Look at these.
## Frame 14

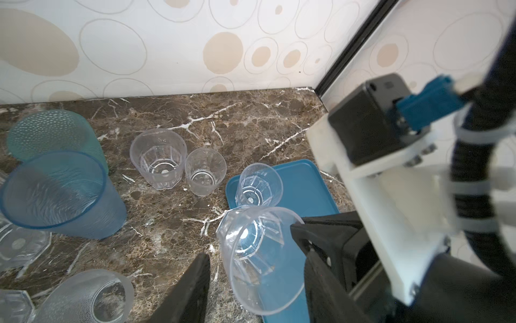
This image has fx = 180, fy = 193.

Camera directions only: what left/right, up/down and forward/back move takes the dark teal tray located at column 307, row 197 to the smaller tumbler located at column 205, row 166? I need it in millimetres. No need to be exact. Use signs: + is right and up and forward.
[-241, 77, -65]
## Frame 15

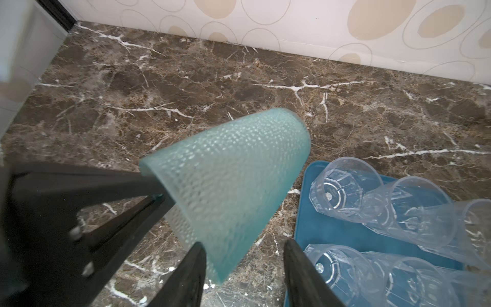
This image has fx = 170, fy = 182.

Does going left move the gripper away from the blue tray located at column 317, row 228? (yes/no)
Yes.
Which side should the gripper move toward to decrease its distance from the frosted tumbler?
right
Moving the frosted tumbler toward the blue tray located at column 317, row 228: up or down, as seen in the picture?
down
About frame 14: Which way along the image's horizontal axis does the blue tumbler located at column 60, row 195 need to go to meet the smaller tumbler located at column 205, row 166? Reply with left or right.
right
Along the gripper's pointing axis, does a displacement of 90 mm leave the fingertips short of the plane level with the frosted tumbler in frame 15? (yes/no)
Yes.
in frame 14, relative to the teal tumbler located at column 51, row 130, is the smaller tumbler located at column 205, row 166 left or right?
right
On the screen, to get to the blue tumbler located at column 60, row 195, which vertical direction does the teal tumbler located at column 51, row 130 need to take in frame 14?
down
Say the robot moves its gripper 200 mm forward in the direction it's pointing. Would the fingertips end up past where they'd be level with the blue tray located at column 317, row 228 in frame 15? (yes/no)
Yes.
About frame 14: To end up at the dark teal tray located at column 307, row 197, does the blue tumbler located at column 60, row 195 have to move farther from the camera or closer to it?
farther
